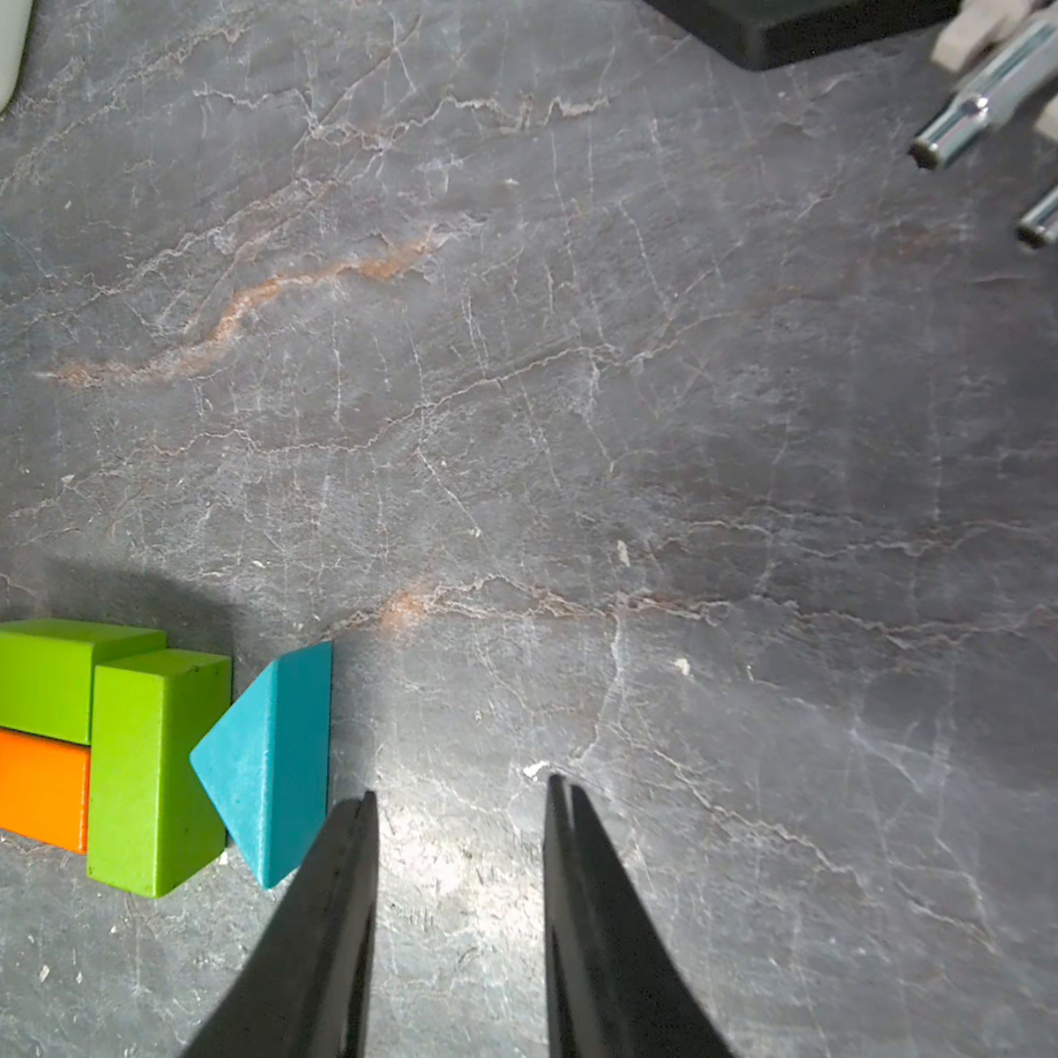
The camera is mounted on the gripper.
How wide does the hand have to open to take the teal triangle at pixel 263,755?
4.0 centimeters

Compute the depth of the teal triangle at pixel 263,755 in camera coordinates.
16.4 centimeters

